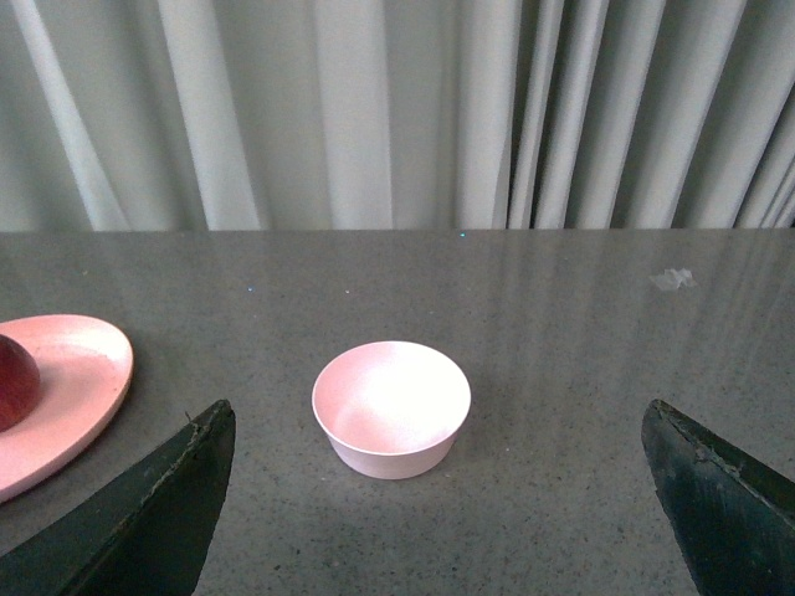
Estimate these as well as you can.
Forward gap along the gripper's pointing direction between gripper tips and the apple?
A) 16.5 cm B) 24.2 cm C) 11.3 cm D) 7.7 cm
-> B)
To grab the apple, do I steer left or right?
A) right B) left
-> B)
